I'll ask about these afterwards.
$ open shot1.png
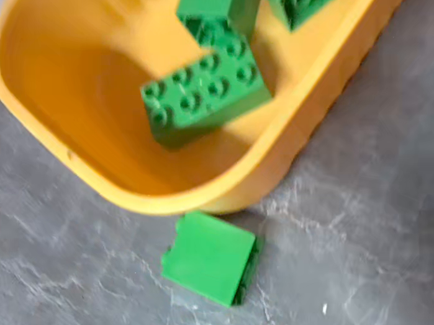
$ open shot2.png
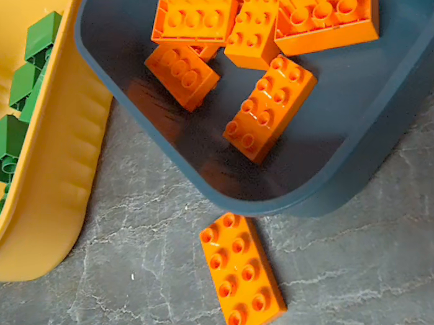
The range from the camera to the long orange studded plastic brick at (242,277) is 23.9 cm.
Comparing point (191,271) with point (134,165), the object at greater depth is point (134,165).
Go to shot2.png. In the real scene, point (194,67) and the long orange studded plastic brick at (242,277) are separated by 14.8 cm, point to point.
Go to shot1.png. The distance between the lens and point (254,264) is 21.2 cm.
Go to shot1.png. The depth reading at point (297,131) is 18.0 cm.
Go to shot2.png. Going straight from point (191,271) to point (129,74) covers 13.5 cm.
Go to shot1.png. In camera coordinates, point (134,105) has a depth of 26.3 cm.
